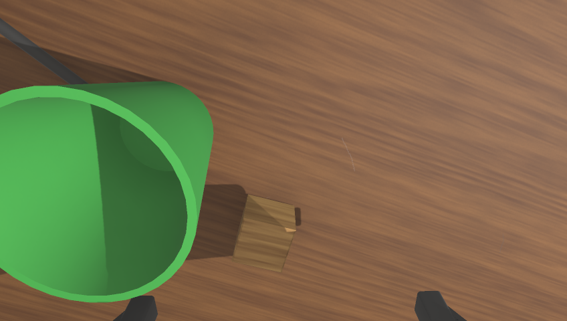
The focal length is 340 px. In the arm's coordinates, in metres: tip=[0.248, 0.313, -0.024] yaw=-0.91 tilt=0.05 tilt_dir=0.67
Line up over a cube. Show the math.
Cube: pixel (265, 234)
Spot straight below the gripper: (285, 245)
Offset right in the picture ≈ -0.011 m
Offset up in the picture ≈ 0.007 m
Picture right, in the arm's axes = (cos(yaw), sin(yaw)) = (cos(-0.91), sin(-0.91)) = (0.614, -0.790)
Picture up, in the arm's axes = (-sin(yaw), cos(yaw)) = (0.790, 0.614)
Move = offset right * picture right + offset up * picture up = -0.011 * (0.614, -0.790) + 0.007 * (0.790, 0.614) = (-0.001, 0.013) m
Target = tip + move = (0.248, 0.313) + (-0.001, 0.013) = (0.247, 0.326) m
Length of the move = sqrt((-0.001)^2 + 0.013^2) = 0.013 m
Lined up before moving (within 0.02 m)? 0.013 < 0.02, so yes
